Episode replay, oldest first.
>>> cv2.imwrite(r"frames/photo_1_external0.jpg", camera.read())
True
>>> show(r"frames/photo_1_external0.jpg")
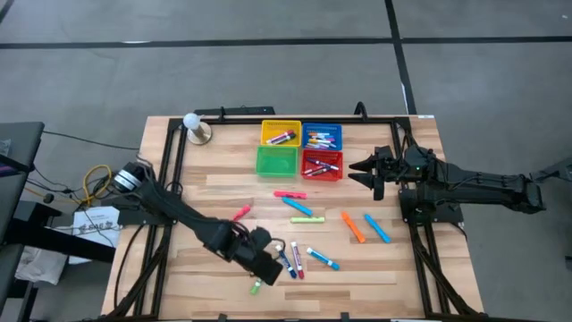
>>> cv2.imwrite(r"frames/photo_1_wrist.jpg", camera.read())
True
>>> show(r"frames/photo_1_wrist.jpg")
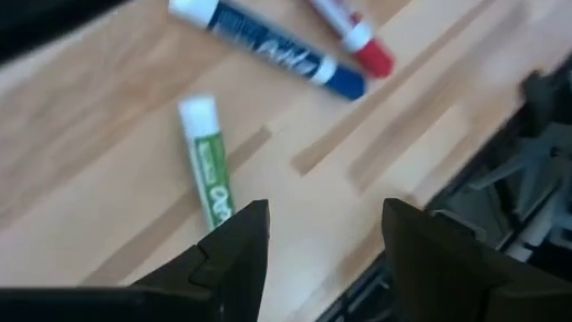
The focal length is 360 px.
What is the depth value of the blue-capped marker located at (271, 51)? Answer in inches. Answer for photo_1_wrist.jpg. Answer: 7 in
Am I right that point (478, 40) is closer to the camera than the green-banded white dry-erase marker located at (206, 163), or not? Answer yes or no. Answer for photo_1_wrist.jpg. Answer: No
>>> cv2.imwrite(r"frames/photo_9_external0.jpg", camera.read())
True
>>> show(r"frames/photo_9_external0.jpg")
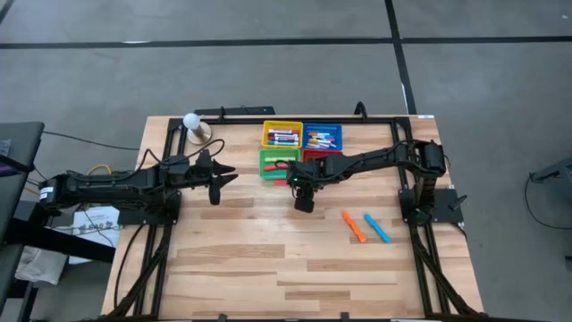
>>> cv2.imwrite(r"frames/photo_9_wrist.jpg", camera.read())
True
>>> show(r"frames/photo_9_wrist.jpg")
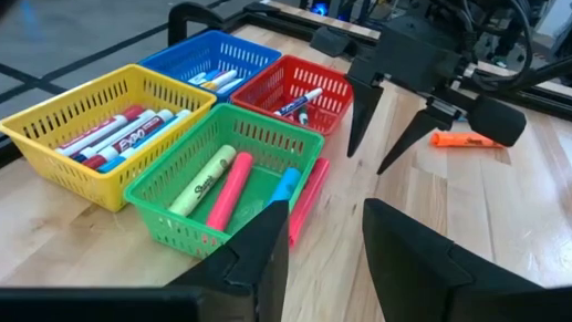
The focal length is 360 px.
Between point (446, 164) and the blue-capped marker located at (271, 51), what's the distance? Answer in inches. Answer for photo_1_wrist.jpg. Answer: 7 in
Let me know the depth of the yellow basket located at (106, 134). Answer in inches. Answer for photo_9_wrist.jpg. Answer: 14 in
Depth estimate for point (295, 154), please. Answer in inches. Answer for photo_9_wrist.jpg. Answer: 14 in
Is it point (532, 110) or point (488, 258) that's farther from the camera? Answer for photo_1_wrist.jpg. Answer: Point (532, 110)
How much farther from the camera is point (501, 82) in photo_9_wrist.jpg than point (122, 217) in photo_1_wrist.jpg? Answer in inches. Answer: 17 in
